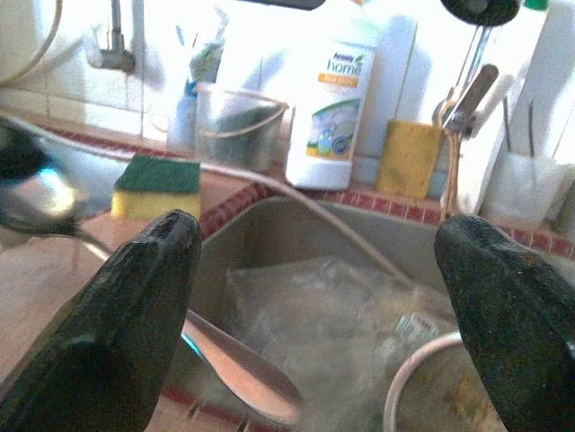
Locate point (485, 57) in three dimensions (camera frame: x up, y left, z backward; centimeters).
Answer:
(16.6, -21.6, -38.7)

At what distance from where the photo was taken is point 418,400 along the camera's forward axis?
31.4cm

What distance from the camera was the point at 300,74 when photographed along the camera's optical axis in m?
0.408

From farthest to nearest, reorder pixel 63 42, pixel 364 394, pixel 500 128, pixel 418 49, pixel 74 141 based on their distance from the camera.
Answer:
pixel 63 42 > pixel 74 141 > pixel 418 49 > pixel 500 128 > pixel 364 394

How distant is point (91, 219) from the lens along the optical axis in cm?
27.8

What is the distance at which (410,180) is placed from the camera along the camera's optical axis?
1.480ft

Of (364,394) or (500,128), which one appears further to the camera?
(500,128)

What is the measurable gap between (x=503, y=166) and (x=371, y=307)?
0.212 m

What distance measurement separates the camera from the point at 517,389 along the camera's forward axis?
0.226 ft

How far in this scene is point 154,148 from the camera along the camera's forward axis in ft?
1.705

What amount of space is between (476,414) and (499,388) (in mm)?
311

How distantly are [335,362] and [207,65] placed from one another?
374 mm

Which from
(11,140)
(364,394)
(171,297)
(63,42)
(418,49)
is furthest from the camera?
(63,42)

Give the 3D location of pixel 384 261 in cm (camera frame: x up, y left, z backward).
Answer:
(-5.8, -11.3, -41.8)

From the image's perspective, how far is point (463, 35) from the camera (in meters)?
0.421

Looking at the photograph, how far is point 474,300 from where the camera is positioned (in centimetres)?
8.2

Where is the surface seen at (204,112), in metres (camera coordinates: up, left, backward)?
(0.114, 0.095, -0.422)

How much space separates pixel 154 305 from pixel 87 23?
63.7cm

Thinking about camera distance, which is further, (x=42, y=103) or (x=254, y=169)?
(x=42, y=103)

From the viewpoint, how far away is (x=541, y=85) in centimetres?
41.4

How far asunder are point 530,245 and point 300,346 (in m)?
0.274

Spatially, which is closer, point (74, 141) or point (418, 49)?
point (418, 49)

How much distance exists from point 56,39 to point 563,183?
737mm
